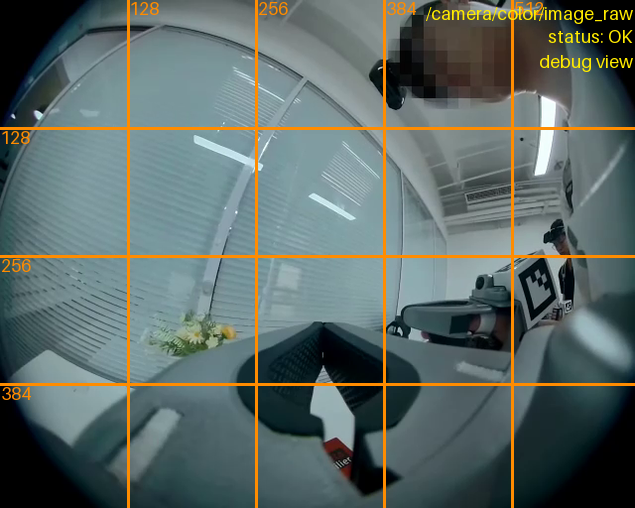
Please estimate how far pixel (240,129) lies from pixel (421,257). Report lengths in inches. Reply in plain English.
Close to 64.3 inches.
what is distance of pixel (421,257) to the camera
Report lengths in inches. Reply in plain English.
Depth: 51.1 inches.
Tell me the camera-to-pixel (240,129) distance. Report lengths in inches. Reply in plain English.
16.3 inches from the camera.
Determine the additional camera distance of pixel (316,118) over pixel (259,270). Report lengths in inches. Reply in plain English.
I'd say 6.9 inches.
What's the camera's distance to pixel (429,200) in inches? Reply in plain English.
Looks like 67.4 inches.
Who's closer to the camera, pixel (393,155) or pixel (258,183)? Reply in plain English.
Pretty sure it's pixel (258,183).
